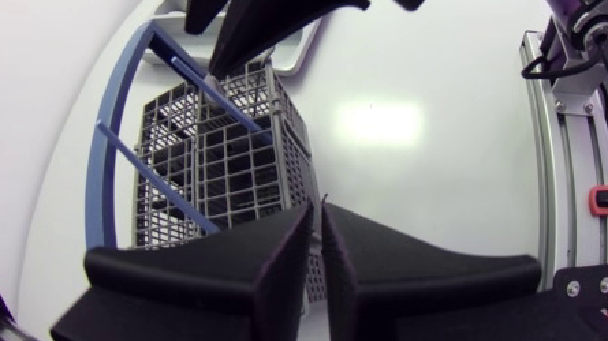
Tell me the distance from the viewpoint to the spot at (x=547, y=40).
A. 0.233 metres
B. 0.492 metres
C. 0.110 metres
A.
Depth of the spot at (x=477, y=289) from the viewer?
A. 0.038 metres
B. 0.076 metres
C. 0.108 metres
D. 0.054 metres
A.
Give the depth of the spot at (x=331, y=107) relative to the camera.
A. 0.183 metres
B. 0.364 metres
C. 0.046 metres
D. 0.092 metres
B.
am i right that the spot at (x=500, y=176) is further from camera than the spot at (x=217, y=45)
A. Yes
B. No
A.
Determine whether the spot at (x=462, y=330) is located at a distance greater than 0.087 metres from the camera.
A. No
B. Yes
A.
